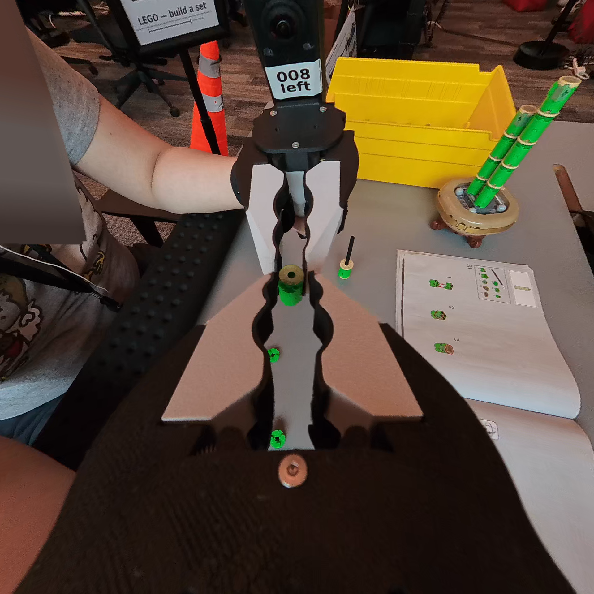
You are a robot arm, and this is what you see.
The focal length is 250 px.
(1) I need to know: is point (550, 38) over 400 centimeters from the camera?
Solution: no
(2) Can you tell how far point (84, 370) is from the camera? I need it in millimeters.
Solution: roughly 280 millimeters
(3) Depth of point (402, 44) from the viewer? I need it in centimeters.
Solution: roughly 124.8 centimeters
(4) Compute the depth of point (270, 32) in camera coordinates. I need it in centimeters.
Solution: roughly 15.0 centimeters
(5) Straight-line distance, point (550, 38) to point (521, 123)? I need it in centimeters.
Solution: roughly 315.2 centimeters
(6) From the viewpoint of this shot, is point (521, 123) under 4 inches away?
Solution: no
